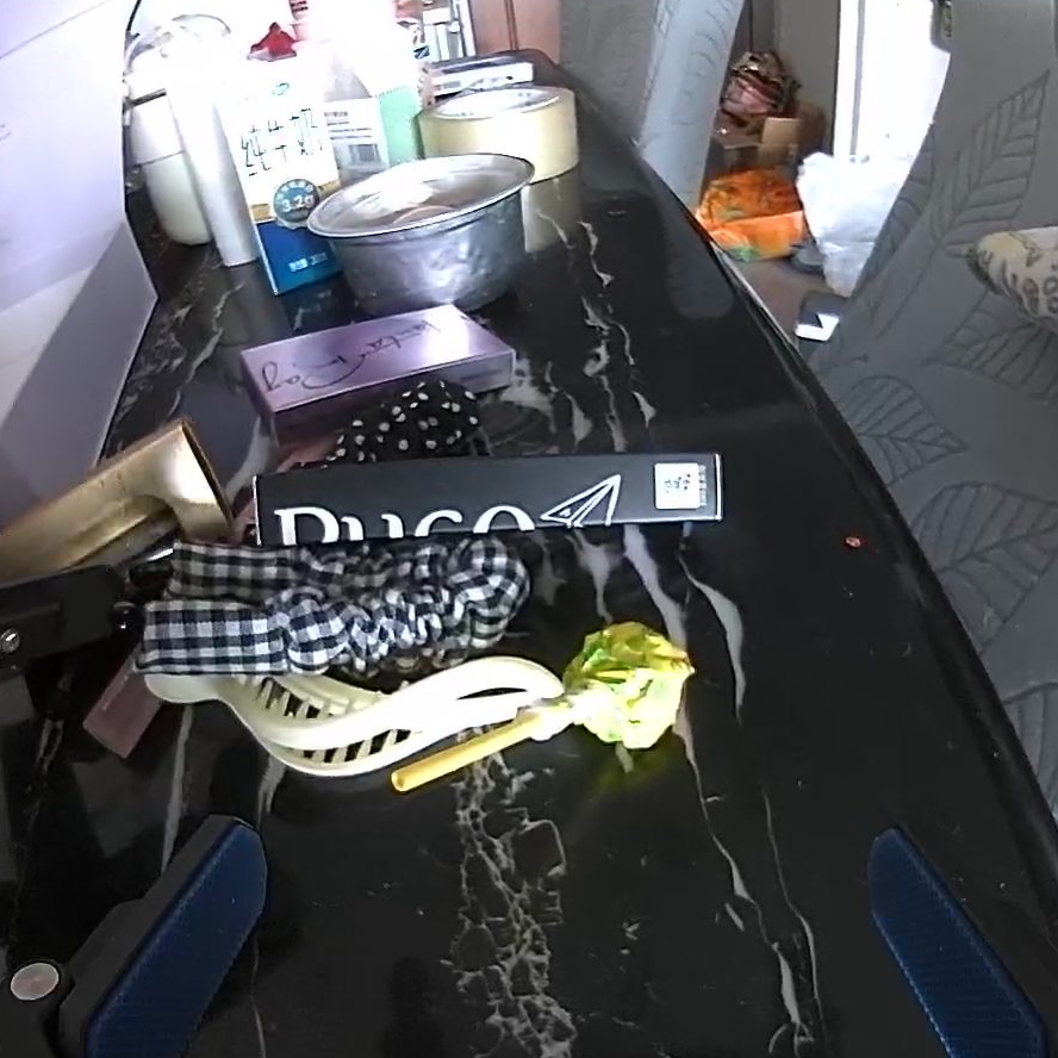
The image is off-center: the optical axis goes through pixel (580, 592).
> Express the location of the green lollipop relative to the camera as a 3D vector in m, with the axes being x right, y down, z forward.
(0.012, 0.015, 0.151)
> Give the position of the checked scrunchie in the camera frame (x right, y down, z forward), in m.
(-0.051, 0.000, 0.164)
